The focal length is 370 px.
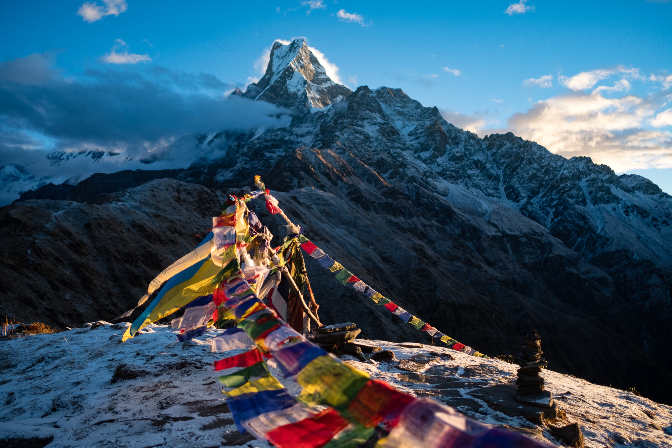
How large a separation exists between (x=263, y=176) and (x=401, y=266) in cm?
4083

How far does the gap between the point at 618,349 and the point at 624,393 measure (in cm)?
6719

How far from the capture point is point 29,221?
2533cm

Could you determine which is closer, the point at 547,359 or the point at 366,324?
the point at 366,324

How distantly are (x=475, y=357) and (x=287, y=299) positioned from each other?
5.23 m

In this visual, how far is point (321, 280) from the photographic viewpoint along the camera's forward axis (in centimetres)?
3725

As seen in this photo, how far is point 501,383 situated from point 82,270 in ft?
86.0

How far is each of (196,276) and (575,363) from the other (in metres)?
65.8

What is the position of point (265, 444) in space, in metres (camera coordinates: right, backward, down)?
(-0.69, -3.61, 2.15)

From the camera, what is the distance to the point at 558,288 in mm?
79438

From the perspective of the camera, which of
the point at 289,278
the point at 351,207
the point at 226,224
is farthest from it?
the point at 351,207

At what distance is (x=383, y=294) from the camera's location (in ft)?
135

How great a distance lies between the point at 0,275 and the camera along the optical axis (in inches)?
779

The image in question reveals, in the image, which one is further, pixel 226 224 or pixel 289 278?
pixel 289 278

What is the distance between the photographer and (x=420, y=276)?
49.5 meters

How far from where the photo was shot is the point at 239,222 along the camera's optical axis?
6316 mm

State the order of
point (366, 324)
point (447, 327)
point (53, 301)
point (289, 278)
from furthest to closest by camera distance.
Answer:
point (447, 327), point (366, 324), point (53, 301), point (289, 278)

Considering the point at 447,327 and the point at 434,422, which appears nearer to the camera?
the point at 434,422

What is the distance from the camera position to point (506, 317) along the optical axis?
186ft

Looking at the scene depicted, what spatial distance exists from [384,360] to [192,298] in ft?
14.6

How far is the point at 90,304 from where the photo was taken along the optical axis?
2244 centimetres

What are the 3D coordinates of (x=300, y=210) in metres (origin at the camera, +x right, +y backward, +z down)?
(-4.66, -48.72, -1.81)

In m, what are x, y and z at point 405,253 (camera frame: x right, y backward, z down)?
(9.69, -52.00, 4.20)
